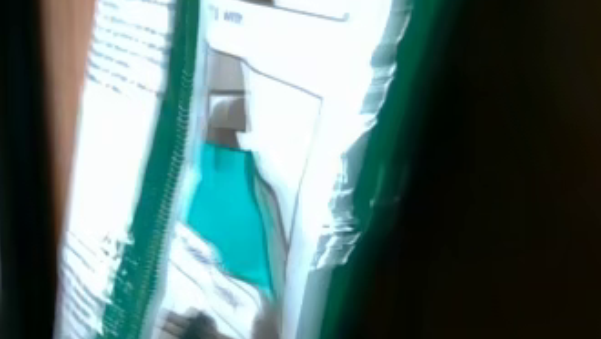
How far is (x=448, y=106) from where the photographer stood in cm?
12.5

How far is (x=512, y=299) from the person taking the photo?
12.2cm

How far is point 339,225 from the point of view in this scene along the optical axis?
0.274 feet

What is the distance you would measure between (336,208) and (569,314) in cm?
6.0

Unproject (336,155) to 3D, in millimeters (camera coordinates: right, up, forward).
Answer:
(5, 2, 85)

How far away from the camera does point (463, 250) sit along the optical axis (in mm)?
126

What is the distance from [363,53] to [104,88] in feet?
0.35

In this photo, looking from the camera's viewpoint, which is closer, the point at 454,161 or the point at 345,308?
the point at 345,308

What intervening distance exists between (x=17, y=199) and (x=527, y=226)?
0.522 feet

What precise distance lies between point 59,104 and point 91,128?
0.03 m

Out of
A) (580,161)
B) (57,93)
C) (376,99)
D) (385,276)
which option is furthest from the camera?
(57,93)

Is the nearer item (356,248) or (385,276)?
(356,248)

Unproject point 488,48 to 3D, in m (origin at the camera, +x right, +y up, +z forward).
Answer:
(0.037, 0.024, 0.119)

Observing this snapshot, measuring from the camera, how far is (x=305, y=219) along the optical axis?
3.44 inches

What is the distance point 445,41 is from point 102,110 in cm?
9.9

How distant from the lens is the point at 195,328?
0.09 metres

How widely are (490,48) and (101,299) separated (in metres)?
0.12

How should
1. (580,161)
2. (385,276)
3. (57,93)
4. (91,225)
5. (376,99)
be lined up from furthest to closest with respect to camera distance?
(57,93) → (91,225) → (385,276) → (580,161) → (376,99)

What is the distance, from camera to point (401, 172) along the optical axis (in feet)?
0.43

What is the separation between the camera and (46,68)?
0.20 m

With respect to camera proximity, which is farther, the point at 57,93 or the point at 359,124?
the point at 57,93

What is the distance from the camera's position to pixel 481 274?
0.12m

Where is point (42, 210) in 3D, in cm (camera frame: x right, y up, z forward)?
(-9.0, -1.4, 20.1)
